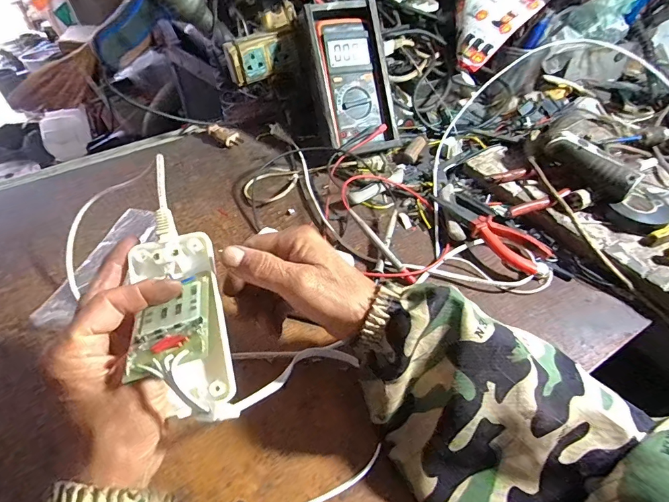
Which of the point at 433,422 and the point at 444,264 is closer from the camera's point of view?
the point at 433,422

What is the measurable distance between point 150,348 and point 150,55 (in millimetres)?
1860

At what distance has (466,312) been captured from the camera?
11.34 inches

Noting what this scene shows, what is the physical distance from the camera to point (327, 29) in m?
0.551

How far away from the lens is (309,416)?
34.6 cm

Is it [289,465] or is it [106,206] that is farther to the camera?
[106,206]

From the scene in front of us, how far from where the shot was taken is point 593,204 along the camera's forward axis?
19.16 inches

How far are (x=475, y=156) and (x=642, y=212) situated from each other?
217mm

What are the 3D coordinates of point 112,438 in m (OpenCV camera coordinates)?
(-0.125, 0.106, 0.222)

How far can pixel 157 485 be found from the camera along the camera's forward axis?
0.306 meters

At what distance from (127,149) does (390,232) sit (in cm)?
44.8

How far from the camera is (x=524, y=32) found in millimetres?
673

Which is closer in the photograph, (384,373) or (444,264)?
(384,373)

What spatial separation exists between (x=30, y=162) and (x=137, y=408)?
78.74 inches

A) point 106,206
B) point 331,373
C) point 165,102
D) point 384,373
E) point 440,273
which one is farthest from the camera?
point 165,102

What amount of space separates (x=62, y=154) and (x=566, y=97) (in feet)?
6.085

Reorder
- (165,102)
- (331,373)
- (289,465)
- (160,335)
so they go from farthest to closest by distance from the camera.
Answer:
(165,102) > (331,373) > (289,465) > (160,335)

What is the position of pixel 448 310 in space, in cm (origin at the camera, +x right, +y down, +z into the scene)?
(8.3, 4.4, 28.9)

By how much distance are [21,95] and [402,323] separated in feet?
8.639

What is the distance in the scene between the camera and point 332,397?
0.355m

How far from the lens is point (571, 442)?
28.1 cm

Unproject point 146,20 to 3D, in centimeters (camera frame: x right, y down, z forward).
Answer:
(-23.7, -29.0, 49.6)

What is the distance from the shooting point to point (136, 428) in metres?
0.229
